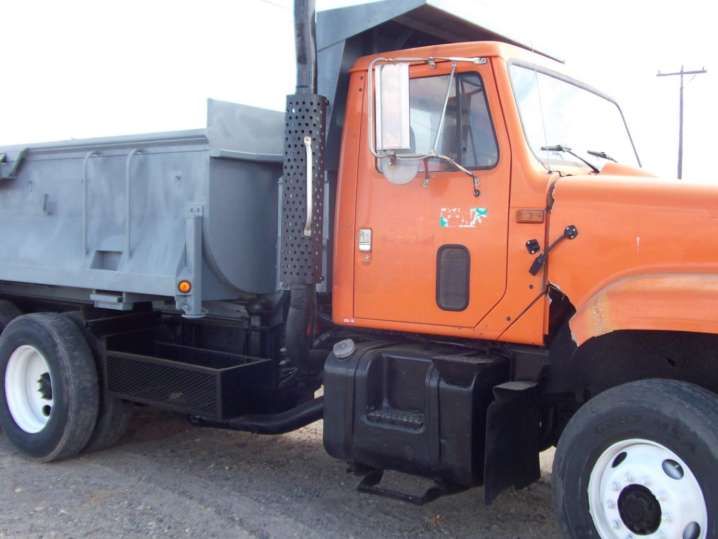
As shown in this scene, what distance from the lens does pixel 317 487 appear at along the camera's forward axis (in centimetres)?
521

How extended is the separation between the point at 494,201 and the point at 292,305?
1.46 m

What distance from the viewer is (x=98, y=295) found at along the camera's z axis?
569 centimetres

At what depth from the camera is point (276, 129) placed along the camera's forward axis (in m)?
5.40

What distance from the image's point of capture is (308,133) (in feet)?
15.3

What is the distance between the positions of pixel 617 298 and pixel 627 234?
369 millimetres

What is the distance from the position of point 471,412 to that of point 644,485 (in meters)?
0.96

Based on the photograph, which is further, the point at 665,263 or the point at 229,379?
the point at 229,379

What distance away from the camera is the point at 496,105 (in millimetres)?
4141

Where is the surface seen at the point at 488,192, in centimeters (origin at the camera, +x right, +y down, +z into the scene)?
(70, -42, 411)

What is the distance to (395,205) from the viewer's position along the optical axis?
4482 millimetres

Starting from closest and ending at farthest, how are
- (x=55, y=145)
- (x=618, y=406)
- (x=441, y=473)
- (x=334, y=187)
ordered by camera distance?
(x=618, y=406) → (x=441, y=473) → (x=334, y=187) → (x=55, y=145)

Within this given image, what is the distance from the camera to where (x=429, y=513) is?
188 inches

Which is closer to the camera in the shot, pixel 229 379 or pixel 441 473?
pixel 441 473

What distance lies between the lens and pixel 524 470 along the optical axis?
416 cm

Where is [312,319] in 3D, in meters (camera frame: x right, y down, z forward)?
(-0.30, 0.32, 4.90)

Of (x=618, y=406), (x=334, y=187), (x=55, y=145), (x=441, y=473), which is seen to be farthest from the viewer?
(x=55, y=145)

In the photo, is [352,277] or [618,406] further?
[352,277]

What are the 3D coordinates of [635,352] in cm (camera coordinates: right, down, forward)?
(140, 42, 381)

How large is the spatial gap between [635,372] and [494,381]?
756 millimetres

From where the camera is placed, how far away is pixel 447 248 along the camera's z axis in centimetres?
426

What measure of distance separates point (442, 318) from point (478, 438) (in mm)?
692

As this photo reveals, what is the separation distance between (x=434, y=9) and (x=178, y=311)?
2.82 meters
